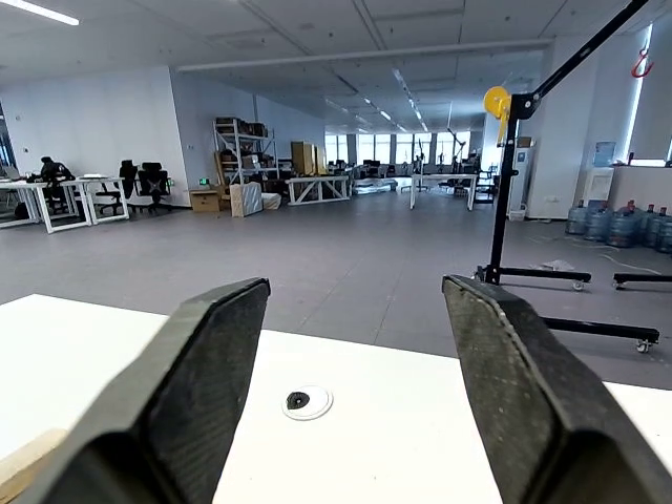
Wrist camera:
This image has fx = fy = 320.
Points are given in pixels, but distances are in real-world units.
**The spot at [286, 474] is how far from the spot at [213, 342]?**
28.9 cm

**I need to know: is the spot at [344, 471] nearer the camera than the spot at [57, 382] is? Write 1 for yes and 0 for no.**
1

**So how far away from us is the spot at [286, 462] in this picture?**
30.8 cm

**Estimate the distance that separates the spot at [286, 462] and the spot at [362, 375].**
15.1 cm

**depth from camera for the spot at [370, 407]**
37.4 cm

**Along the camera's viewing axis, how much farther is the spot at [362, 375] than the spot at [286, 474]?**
13.0 cm

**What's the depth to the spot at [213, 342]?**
6.9 cm

